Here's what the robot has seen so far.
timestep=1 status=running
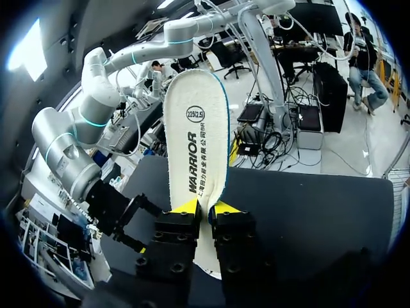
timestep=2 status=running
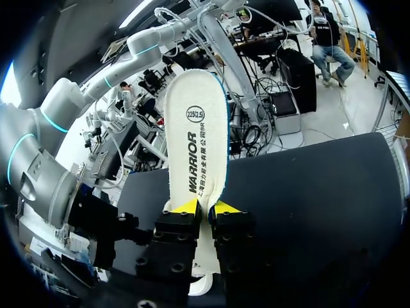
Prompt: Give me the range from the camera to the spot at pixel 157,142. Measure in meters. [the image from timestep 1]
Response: The camera is 2.19 metres from the spot at pixel 157,142.

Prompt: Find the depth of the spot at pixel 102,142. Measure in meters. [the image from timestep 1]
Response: I'd say 3.43 metres.

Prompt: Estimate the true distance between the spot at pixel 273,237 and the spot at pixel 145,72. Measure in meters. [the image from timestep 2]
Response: My estimate is 5.81 metres.

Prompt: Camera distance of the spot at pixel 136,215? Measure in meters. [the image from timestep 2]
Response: The camera is 0.47 metres from the spot at pixel 136,215.

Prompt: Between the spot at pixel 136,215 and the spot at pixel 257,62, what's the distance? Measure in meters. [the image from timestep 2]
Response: They're about 2.42 metres apart.

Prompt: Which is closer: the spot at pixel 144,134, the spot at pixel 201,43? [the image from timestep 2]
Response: The spot at pixel 201,43 is the nearer one.

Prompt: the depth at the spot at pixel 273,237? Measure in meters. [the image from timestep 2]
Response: The spot at pixel 273,237 sits about 0.22 metres away.

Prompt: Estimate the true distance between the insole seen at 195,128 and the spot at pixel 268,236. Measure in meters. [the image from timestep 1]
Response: Estimated: 0.29 metres.

